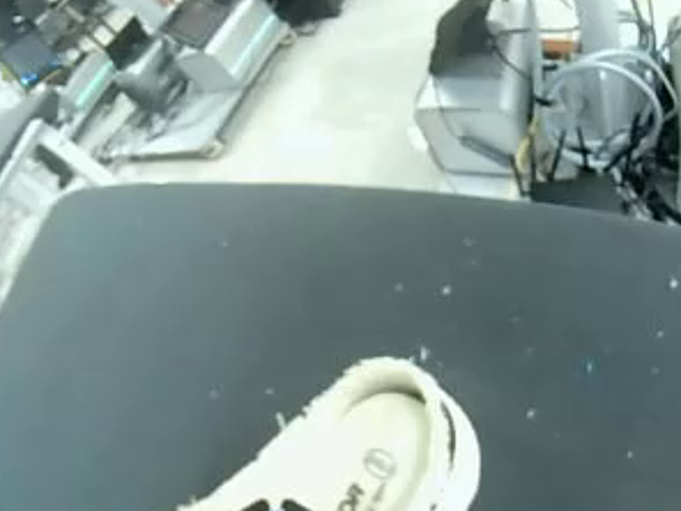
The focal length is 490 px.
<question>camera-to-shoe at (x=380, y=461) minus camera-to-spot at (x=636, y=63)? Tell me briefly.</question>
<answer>That's about -603 mm.</answer>
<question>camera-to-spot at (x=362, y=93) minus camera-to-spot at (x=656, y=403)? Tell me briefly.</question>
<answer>That's about 1452 mm.</answer>
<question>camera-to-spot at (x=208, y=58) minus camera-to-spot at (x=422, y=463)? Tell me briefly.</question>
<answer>That's about 1579 mm.</answer>
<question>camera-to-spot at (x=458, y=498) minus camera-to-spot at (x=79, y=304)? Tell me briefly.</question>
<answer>That's about -254 mm.</answer>
